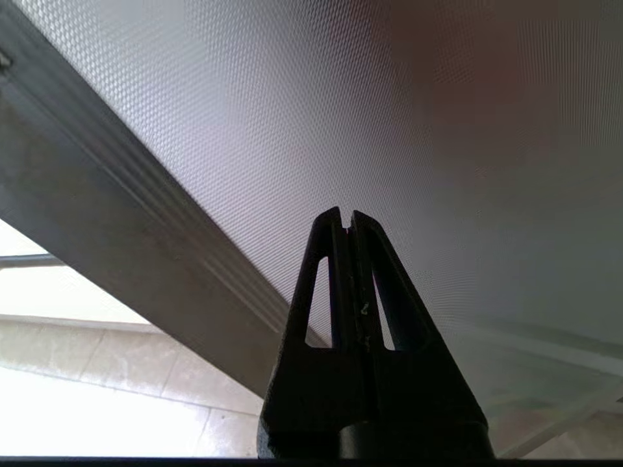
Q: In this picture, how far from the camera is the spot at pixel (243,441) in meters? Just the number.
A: 1.50
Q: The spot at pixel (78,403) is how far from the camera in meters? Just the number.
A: 1.96
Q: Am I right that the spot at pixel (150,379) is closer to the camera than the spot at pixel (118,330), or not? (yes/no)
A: yes
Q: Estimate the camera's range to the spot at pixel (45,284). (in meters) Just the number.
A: 1.91
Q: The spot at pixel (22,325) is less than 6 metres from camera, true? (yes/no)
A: yes
